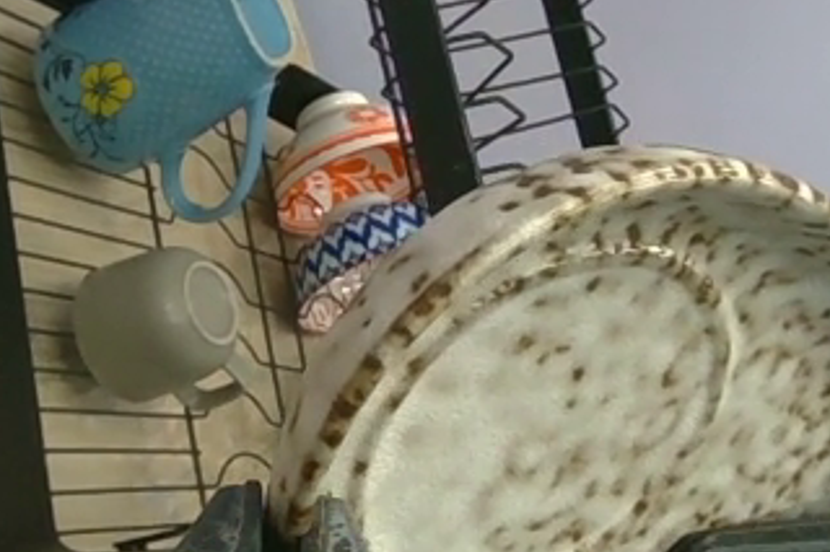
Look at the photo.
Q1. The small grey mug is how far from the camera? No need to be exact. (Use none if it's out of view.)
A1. Approximately 49 centimeters.

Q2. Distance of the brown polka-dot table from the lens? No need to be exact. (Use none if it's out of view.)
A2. none

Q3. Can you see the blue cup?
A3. Yes.

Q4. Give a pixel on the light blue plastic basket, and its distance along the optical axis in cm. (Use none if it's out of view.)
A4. none

